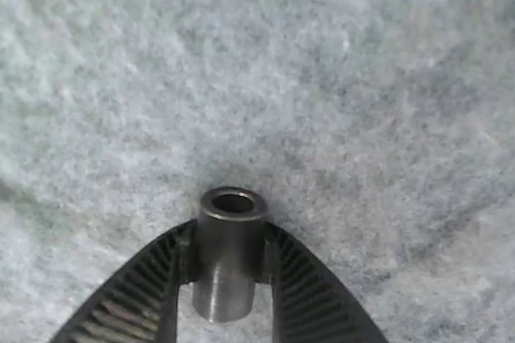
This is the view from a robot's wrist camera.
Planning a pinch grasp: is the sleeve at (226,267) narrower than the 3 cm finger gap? yes
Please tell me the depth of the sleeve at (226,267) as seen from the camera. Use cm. 10.6 cm from the camera.
